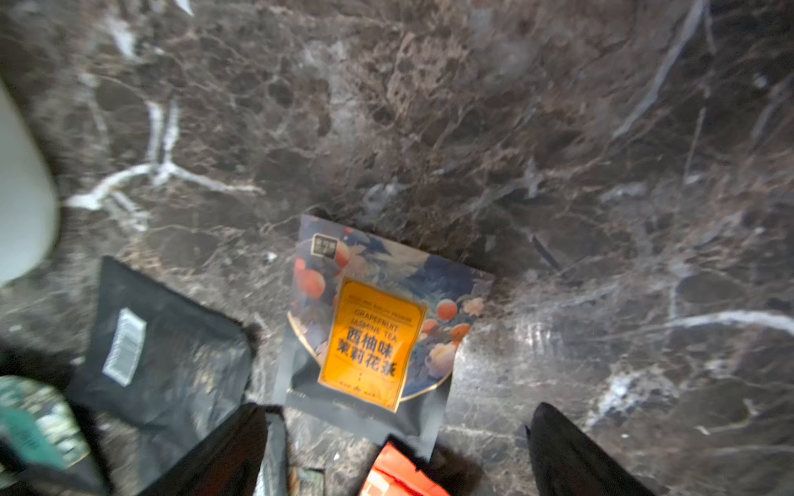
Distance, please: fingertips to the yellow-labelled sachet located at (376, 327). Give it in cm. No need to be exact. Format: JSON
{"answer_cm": 3}

